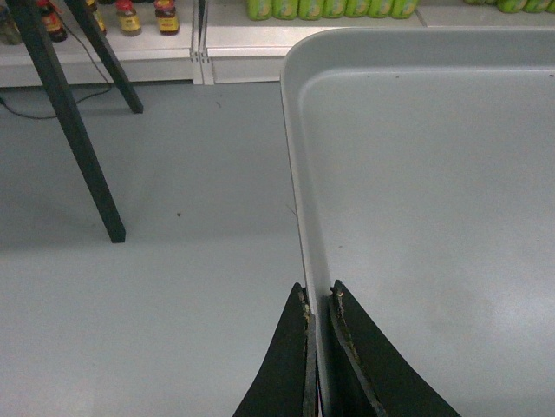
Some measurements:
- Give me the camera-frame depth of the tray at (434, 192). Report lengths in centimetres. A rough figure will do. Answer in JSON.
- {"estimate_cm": 13}
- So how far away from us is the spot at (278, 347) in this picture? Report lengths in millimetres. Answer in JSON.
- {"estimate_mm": 73}
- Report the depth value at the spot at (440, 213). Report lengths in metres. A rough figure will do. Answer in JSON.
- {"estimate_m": 0.12}
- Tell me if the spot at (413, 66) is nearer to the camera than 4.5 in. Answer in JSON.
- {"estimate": false}
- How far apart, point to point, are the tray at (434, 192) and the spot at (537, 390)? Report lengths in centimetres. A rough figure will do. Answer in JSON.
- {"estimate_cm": 7}
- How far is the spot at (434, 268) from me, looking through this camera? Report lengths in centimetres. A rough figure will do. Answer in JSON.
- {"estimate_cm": 11}
